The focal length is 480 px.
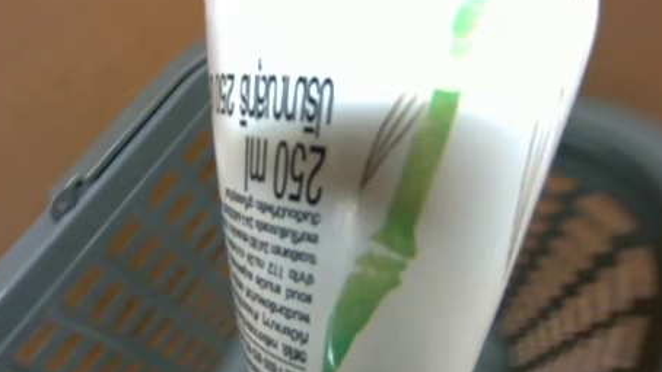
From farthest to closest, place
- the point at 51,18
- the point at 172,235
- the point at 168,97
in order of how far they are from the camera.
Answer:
the point at 51,18, the point at 172,235, the point at 168,97

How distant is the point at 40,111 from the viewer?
54.8 centimetres

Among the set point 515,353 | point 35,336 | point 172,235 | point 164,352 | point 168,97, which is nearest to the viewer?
point 35,336

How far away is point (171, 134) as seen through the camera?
29.5cm

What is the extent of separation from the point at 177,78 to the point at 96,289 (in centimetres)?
13.7

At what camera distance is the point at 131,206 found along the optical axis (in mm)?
283

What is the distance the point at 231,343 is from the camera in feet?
1.427

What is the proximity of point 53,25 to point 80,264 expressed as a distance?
1.299ft

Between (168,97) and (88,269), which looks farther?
(168,97)

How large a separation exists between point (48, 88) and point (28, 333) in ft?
1.269

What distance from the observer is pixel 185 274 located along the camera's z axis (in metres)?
0.347

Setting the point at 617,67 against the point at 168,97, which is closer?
the point at 168,97

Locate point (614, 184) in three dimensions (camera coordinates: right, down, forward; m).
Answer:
(0.136, -0.001, 0.225)

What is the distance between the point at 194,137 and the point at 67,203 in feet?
0.283

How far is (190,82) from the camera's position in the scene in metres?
0.297

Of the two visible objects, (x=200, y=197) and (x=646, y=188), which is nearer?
(x=646, y=188)

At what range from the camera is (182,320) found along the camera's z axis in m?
0.364

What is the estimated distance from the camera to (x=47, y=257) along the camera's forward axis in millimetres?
249

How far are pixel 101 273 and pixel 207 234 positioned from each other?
87 mm

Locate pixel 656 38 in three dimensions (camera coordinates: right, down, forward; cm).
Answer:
(33.9, -15.3, 49.3)

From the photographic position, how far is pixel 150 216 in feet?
0.982

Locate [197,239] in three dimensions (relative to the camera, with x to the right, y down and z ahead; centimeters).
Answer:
(-9.7, 3.9, 34.4)

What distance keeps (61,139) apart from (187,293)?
0.313 m
